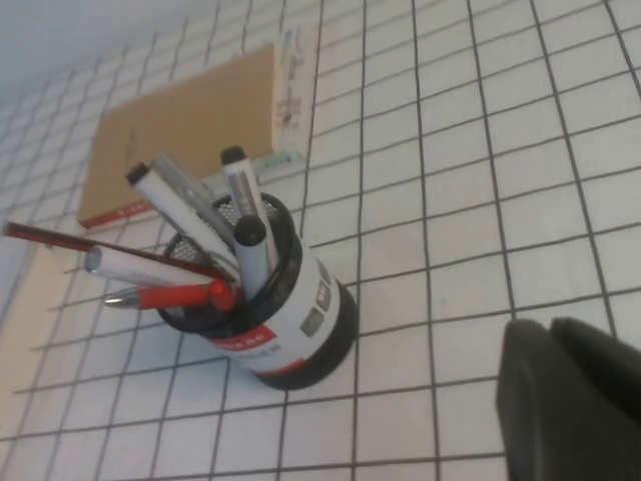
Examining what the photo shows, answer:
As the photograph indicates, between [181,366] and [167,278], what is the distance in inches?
5.10

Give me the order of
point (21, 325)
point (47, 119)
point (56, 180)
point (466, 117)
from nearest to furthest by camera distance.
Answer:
point (466, 117)
point (21, 325)
point (56, 180)
point (47, 119)

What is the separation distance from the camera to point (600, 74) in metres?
0.41

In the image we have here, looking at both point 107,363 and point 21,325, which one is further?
point 21,325

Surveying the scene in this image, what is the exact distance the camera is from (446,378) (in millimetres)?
342

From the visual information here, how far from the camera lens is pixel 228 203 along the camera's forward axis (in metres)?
0.36

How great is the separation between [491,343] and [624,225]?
9.9 cm

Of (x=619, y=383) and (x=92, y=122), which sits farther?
(x=92, y=122)

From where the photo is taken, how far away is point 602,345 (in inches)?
3.98

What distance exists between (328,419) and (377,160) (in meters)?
0.20

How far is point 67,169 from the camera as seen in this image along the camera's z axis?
0.69m

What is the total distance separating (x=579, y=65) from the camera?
41.9 centimetres

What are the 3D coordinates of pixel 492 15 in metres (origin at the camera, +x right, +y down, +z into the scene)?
(0.145, -0.187, 0.492)

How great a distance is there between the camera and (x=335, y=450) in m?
0.35

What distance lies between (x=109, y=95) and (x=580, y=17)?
0.54m

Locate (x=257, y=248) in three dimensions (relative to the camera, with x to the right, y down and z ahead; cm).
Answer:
(-2.5, 0.0, 28.0)

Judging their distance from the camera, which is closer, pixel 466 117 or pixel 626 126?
pixel 626 126

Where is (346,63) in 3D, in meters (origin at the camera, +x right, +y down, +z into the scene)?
(0.031, -0.167, 0.551)

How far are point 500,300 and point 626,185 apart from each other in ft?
0.32

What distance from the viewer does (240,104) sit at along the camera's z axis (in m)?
0.55

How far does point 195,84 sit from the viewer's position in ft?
1.97

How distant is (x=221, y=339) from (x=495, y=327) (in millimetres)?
154

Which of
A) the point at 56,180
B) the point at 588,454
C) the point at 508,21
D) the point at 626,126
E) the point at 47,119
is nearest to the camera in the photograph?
the point at 588,454
